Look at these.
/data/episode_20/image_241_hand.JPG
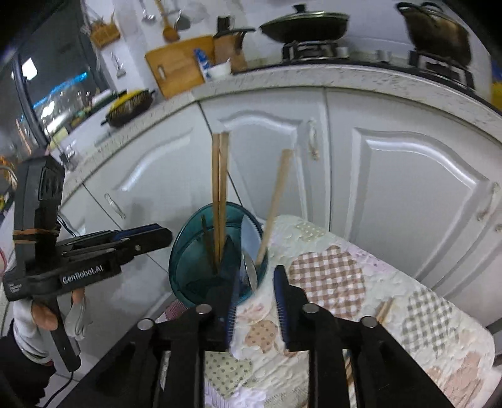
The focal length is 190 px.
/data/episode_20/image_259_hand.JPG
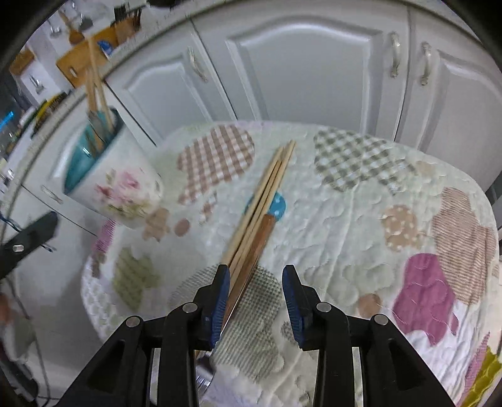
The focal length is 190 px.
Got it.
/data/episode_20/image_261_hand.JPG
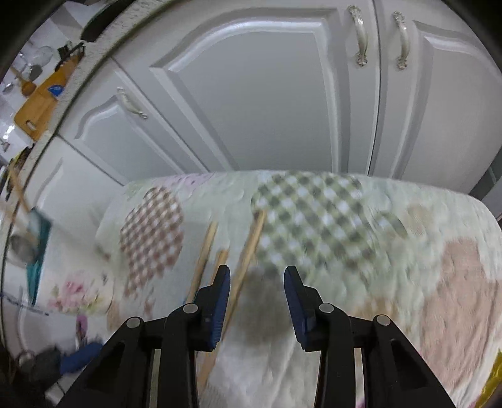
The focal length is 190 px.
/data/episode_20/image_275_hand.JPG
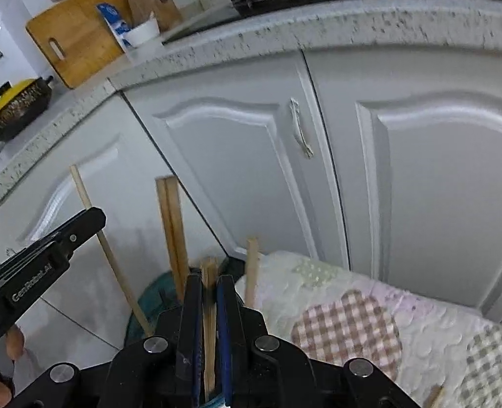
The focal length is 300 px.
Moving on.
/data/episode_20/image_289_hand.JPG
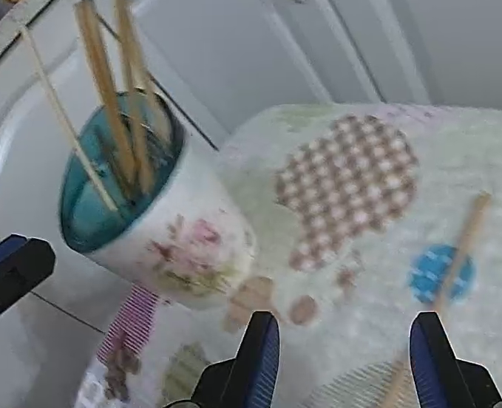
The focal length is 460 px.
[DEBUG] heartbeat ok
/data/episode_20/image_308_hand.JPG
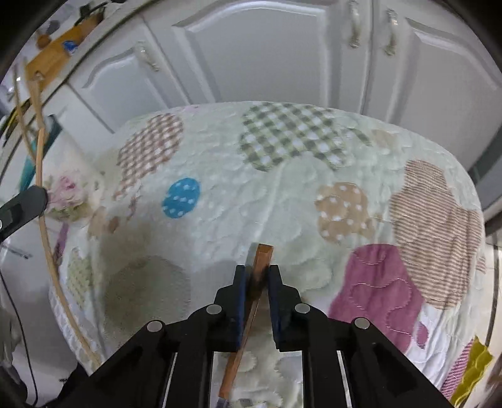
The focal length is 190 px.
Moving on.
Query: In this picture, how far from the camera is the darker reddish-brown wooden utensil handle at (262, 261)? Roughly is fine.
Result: 12 cm
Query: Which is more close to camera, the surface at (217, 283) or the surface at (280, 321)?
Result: the surface at (280, 321)
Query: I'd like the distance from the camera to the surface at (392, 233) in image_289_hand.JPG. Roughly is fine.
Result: 30 cm
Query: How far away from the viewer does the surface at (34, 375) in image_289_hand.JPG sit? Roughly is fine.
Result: 72 cm
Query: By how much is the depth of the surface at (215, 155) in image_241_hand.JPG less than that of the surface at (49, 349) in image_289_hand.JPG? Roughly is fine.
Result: 55 cm
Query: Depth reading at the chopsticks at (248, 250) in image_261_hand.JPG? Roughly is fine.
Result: 16 cm
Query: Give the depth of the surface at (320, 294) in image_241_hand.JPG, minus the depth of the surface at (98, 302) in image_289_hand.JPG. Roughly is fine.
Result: -57 cm
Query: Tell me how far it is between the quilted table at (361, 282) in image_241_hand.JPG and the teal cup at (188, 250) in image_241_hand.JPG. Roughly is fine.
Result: 25 cm
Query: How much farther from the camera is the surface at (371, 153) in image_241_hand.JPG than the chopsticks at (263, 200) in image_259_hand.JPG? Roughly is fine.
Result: 14 cm
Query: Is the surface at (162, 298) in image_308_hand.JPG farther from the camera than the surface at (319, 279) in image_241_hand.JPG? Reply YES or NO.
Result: NO
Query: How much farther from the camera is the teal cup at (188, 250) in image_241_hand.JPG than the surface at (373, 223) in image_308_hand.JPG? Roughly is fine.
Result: 11 cm
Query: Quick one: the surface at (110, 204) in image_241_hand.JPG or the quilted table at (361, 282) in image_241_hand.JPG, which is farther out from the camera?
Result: the surface at (110, 204) in image_241_hand.JPG
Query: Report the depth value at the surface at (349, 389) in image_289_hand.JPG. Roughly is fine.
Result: 25 cm
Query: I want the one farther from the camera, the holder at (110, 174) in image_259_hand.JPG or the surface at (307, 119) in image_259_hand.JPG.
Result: the surface at (307, 119) in image_259_hand.JPG
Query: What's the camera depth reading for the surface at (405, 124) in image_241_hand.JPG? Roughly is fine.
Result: 23 cm
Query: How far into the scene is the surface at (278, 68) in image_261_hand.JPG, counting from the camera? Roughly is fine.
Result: 24 cm
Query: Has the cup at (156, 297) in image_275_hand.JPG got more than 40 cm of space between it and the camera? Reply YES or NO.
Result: NO
